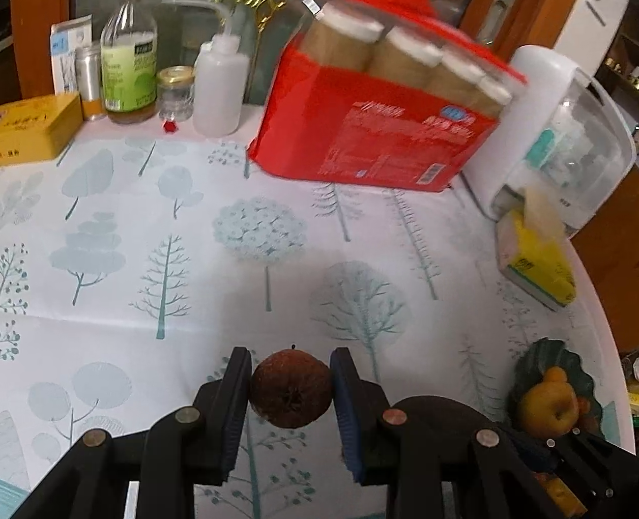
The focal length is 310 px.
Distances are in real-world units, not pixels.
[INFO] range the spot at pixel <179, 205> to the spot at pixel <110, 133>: 7.0 in
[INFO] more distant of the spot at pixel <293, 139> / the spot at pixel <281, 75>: the spot at pixel <293, 139>
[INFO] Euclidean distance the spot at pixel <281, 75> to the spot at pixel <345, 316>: 8.5 in
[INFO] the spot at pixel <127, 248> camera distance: 9.0 in
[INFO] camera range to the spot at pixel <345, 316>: 10.0 in
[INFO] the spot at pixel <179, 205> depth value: 10.7 in
